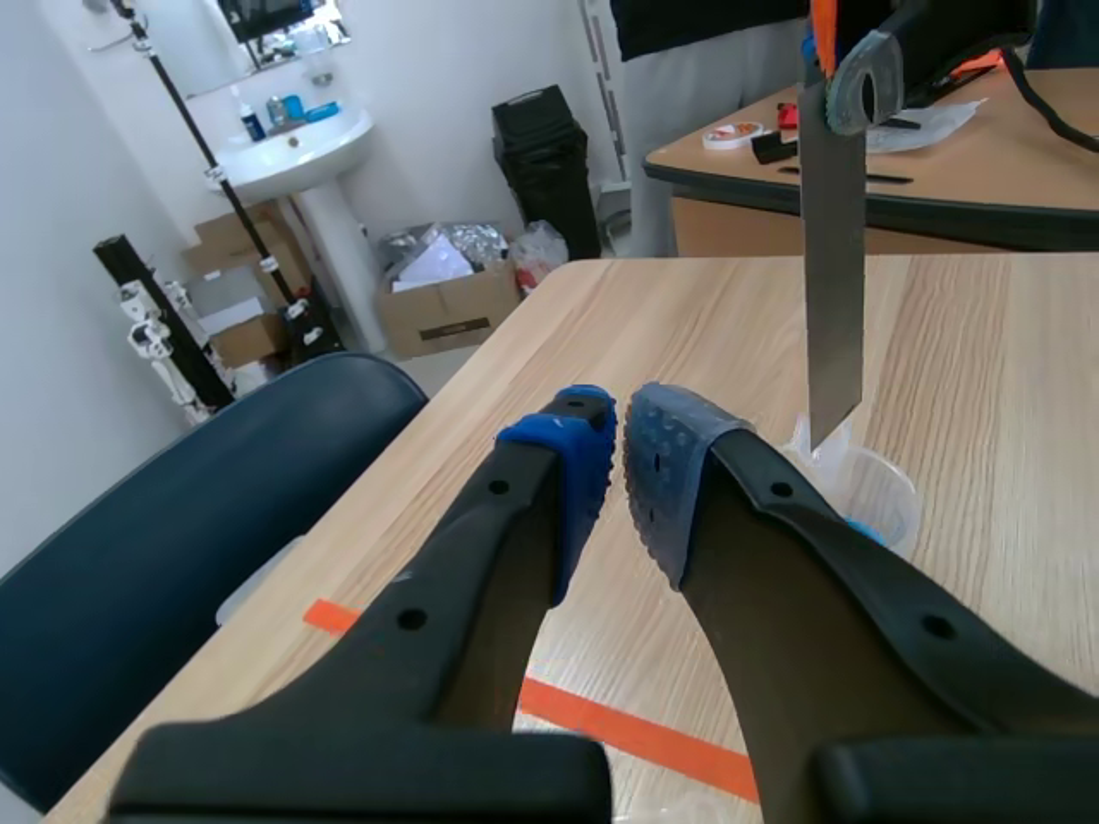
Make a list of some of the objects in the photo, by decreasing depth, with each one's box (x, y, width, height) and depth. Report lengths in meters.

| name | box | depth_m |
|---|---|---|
| cardboard box | [184, 204, 129, 103] | 2.381 |
| clear plastic bag | [512, 221, 56, 73] | 2.309 |
| black trash bin | [493, 86, 110, 175] | 2.292 |
| soap bottle | [232, 86, 34, 56] | 2.259 |
| cardboard box | [376, 263, 144, 96] | 2.229 |
| cardboard box | [211, 314, 79, 53] | 2.121 |
| white sink | [218, 112, 156, 92] | 2.075 |
| black tripod stand | [112, 0, 231, 362] | 2.031 |
| white tape roll | [704, 122, 62, 29] | 1.020 |
| clear plastic bag | [867, 98, 120, 56] | 0.840 |
| dark blue chair | [0, 354, 426, 456] | 0.507 |
| clear plastic cup | [783, 415, 139, 145] | 0.352 |

